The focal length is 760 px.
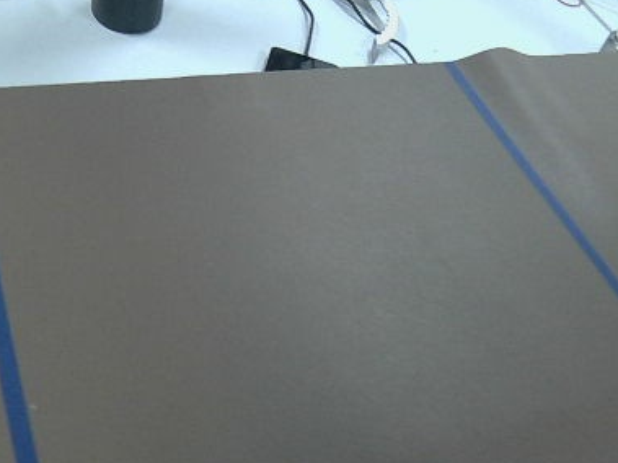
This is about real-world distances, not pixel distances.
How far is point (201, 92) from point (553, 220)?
0.902 feet

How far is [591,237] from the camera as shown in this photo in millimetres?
519

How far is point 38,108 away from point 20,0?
1.043ft

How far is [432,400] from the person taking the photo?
1.385ft

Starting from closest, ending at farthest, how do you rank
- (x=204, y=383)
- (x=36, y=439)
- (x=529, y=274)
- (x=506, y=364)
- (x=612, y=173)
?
(x=36, y=439), (x=204, y=383), (x=506, y=364), (x=529, y=274), (x=612, y=173)

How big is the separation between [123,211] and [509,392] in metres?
0.27

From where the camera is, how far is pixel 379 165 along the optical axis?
1.792 ft

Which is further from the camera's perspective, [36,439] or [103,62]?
[103,62]

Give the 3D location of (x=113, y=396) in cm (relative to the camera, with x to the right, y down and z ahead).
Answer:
(-10.6, 9.0, 40.4)

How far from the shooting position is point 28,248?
0.46 m

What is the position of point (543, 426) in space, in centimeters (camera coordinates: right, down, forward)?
(12.9, 10.7, 41.8)

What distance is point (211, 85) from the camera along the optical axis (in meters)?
0.59

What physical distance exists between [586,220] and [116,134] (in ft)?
1.10

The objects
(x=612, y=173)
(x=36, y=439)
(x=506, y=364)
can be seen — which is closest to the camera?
(x=36, y=439)

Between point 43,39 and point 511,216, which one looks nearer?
point 511,216

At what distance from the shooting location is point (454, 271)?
0.49 meters

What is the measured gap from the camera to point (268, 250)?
48.4 cm

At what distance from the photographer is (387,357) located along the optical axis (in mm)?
438

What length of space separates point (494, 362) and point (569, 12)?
61.4cm

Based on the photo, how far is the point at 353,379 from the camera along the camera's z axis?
0.43 metres

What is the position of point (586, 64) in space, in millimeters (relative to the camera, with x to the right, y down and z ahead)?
(234, -141, 654)

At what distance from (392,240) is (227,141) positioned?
0.467 ft

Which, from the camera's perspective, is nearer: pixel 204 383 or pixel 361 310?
pixel 204 383
